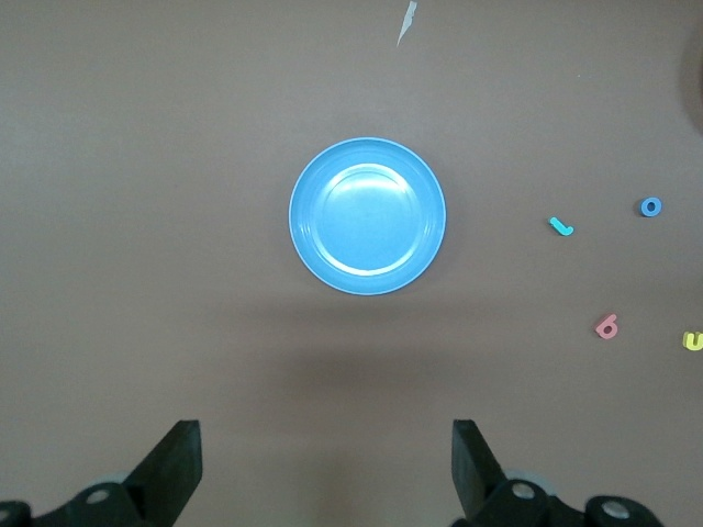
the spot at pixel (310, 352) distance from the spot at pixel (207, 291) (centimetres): 16.4
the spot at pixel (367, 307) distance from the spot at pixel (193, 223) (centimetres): 25.8
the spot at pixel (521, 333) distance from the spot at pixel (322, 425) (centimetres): 30.3
